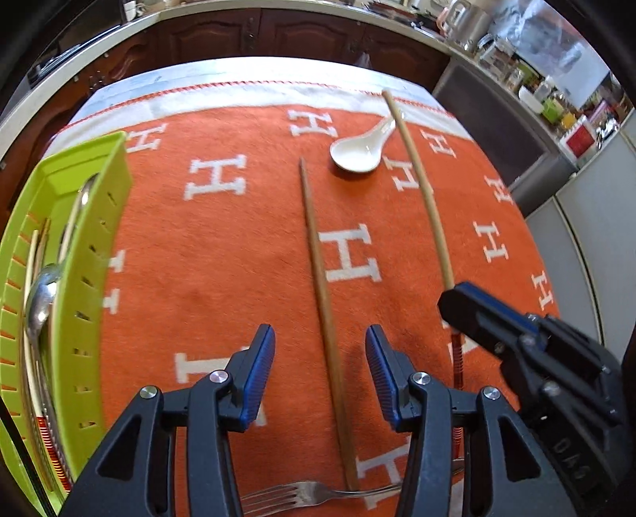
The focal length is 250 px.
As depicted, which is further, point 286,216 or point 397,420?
point 286,216

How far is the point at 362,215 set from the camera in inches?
7.03

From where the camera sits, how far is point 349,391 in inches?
4.99

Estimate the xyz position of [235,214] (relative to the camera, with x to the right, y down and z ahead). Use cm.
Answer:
(-5.5, -3.8, 15.7)

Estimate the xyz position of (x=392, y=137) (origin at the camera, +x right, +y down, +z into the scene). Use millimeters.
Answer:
(87, -151, 239)

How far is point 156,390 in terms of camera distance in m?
0.064

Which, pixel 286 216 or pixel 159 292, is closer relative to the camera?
pixel 159 292

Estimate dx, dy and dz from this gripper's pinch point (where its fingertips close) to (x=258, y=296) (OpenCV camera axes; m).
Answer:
(-0.033, -0.020, 0.008)

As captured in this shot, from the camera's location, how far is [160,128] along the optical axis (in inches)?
7.03

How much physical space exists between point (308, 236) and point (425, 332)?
0.337ft

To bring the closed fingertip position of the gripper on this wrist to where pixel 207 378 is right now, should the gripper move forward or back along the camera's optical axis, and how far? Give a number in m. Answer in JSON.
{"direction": "back", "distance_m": 0.057}

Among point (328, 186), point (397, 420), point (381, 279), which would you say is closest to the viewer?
point (397, 420)

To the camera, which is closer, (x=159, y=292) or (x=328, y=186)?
(x=159, y=292)

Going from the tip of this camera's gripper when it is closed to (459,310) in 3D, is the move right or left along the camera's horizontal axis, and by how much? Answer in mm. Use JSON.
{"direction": "right", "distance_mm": 66}

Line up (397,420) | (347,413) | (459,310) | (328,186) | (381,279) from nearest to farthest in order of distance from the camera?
(397,420) → (459,310) → (347,413) → (381,279) → (328,186)

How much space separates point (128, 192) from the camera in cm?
14.4

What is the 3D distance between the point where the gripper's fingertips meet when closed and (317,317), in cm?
1.3

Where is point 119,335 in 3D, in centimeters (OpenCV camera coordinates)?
(-12.0, 3.9, 10.8)

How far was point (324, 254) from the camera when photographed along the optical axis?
0.519ft

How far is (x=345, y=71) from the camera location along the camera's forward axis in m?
0.317

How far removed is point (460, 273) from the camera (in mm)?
179

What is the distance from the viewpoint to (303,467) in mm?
103

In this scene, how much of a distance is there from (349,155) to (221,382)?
19.4 centimetres

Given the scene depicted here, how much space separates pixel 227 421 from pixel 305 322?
0.264ft

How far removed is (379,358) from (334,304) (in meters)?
0.059

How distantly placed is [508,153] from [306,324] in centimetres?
79.7

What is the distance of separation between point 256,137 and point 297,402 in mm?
209
